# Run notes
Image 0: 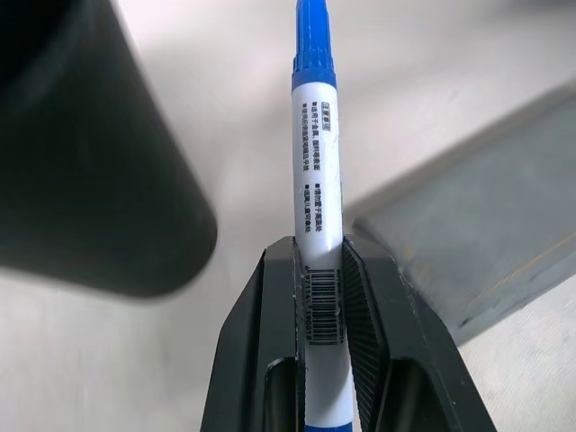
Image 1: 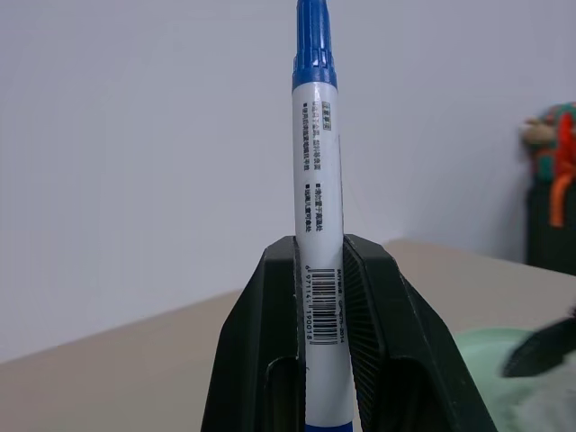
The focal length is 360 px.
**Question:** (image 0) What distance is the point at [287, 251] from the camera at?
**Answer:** 87 mm

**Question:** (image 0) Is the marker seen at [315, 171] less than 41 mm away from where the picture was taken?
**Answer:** no

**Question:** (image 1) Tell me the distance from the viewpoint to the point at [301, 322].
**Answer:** 63 mm

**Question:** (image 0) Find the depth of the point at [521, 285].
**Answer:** 155 mm

